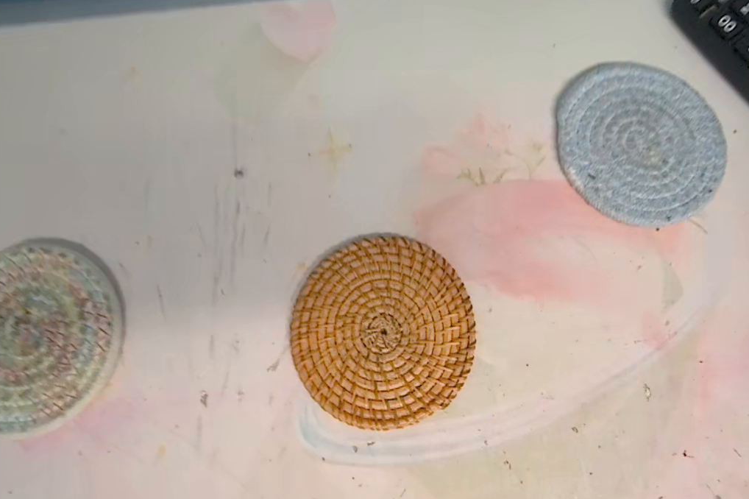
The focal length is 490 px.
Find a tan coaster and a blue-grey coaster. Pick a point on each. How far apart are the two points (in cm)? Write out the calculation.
Tan coaster: pixel (383, 314), depth ≈ 29.5 cm
Blue-grey coaster: pixel (639, 126), depth ≈ 32.5 cm
Difference in the image plane ≈ 20.3 cm
Depth difference = 32.5 − 29.5 = 3.0 cm
Straight-line distance = √(difference in the image plane² + depth difference²) = √(20.3² + 3.0²) = 20.5 cm
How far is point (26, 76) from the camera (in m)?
0.337
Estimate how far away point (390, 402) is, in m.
0.282
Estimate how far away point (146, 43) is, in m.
0.344
